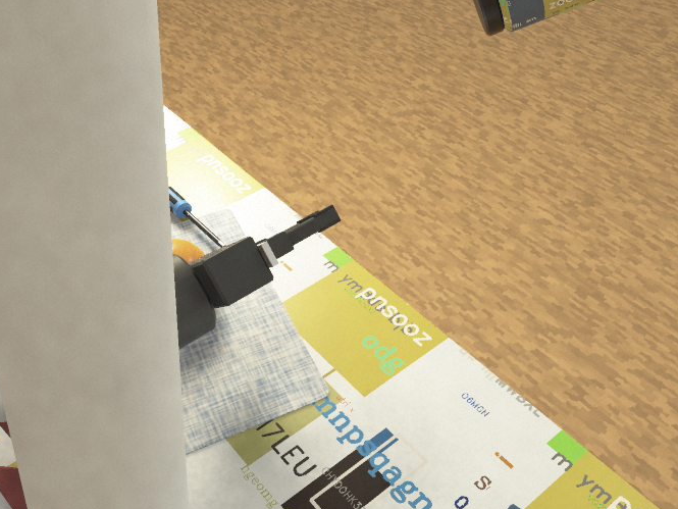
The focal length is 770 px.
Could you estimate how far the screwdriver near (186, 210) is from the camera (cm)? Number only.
86.1
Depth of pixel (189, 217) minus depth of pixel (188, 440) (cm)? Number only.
19.5
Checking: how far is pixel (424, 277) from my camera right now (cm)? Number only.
185.0
